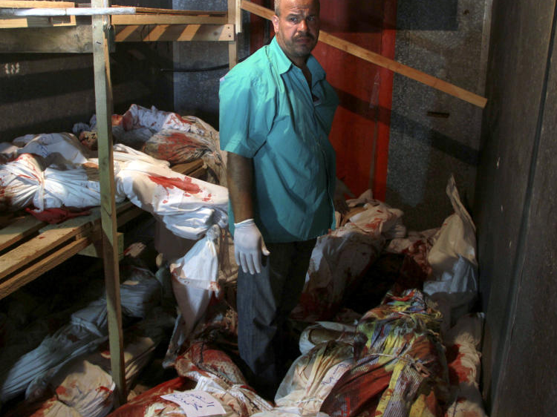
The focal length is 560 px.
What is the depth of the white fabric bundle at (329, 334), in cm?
263.7
